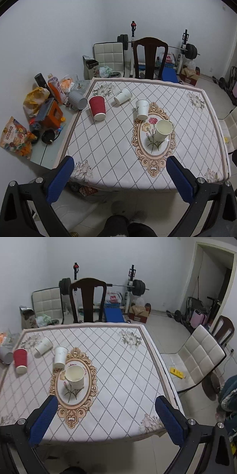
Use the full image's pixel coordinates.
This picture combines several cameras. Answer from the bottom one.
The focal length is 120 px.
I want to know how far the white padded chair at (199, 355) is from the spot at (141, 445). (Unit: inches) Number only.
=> 38.2
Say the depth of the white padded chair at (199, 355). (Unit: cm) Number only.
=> 88.0
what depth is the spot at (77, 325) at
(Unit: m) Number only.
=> 0.750
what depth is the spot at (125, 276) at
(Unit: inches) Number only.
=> 77.5
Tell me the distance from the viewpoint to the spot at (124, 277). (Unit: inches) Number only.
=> 78.2
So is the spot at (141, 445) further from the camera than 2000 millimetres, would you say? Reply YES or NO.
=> NO
